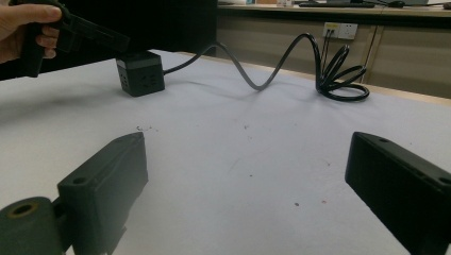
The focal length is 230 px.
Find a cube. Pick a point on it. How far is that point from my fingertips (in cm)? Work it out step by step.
Where the fingertips would meet: pixel (243, 140), depth ≈ 11.2 cm
Cube: pixel (139, 72), depth ≈ 35.3 cm
Forward = object depth − fingertip depth = 35.3 − 11.2 = 24.1 cm
Right of the fingertips ≈ -13.9 cm
Down from the fingertips ≈ -9.0 cm
Straight-line distance = √(forward² + right² + down²) = √(24.1² + (-13.9)² + (-9.0)²) = 29.2 cm
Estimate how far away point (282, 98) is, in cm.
35.8
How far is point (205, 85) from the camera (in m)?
0.407
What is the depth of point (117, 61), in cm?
36.0
